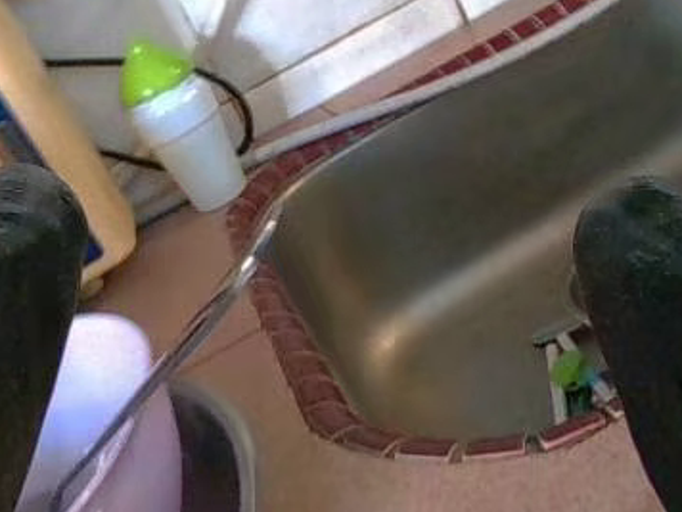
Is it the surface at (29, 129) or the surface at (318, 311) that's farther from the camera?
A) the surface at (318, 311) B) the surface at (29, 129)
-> A
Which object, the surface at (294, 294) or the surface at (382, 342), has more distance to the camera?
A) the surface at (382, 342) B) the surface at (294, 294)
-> A
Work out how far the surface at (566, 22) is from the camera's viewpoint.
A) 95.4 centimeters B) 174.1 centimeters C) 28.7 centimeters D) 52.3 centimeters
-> D
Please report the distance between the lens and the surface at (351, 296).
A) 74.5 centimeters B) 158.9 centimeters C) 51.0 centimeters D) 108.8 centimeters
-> C
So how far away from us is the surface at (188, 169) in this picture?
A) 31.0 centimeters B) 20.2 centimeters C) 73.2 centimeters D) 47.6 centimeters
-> D
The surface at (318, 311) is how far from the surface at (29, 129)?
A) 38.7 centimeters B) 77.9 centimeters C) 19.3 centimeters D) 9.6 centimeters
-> C
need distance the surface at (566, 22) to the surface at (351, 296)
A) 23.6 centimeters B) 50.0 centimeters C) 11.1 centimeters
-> A
